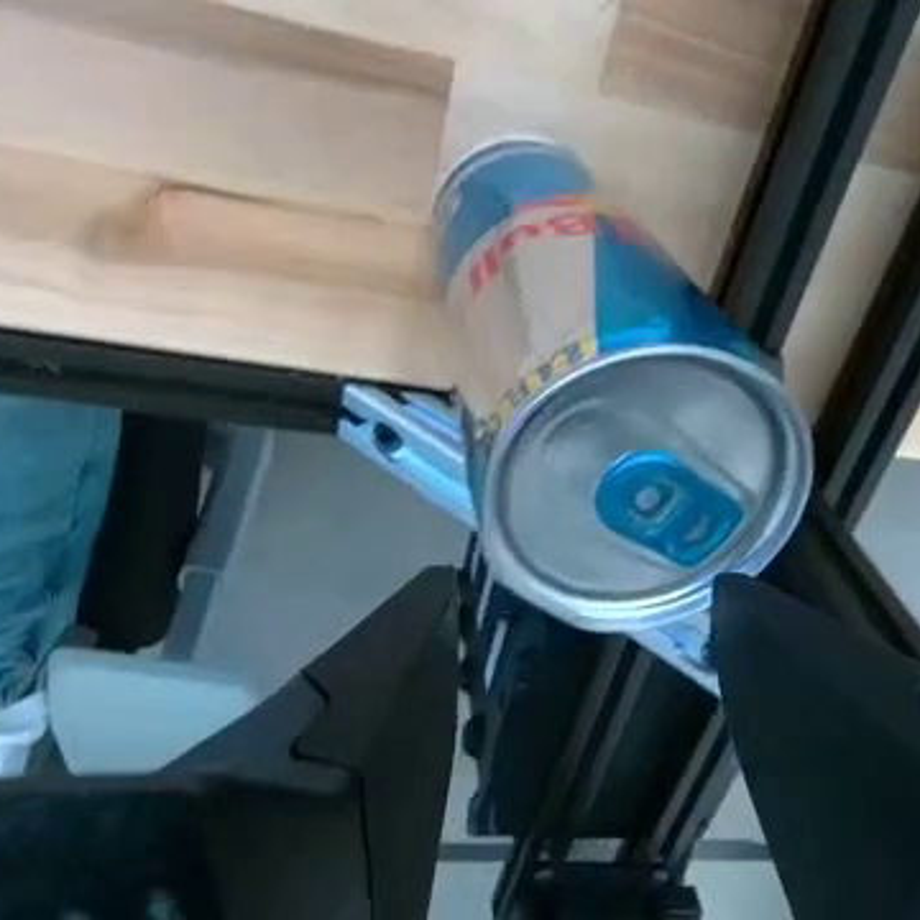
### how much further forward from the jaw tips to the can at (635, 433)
Still 2.3 centimetres.

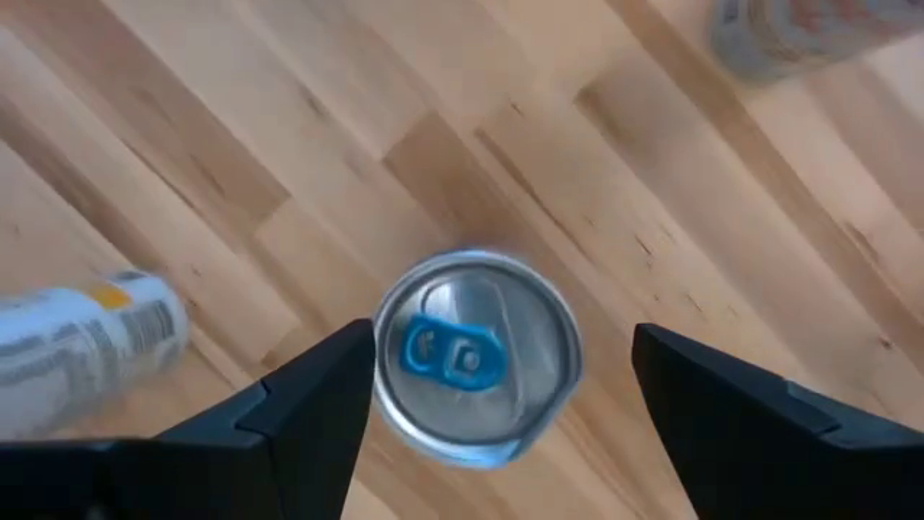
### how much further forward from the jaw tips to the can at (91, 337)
Still 7.0 centimetres.

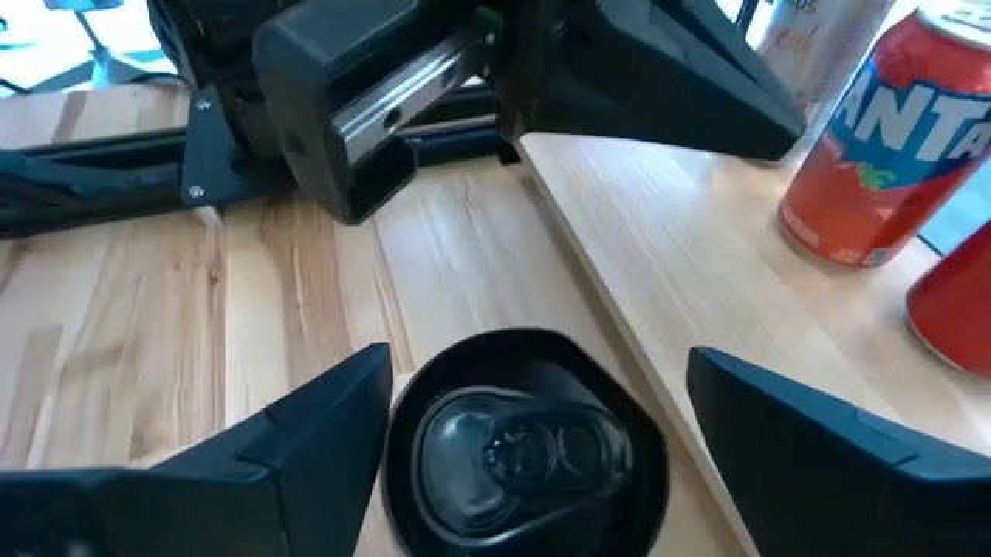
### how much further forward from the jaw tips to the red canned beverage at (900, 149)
Still 13.0 centimetres.

